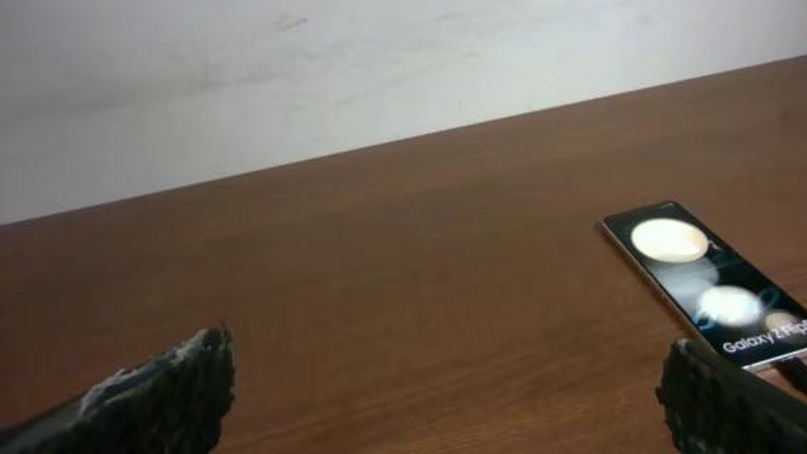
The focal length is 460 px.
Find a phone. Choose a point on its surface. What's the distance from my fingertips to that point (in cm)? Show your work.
Where the fingertips would meet: at (452, 362), depth ≈ 9.5 cm
Phone: at (745, 316), depth ≈ 29.4 cm
Forward = object depth - fingertip depth = 29.4 - 9.5 = 19.9 cm
Right of the fingertips ≈ 18.6 cm
Down from the fingertips ≈ 4.2 cm
Straight-line distance = √(forward² + right² + down²) = √(19.9² + 18.6² + 4.2²) = 27.6 cm
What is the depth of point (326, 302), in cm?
36.8
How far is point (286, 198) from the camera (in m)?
0.53
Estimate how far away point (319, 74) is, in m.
0.56
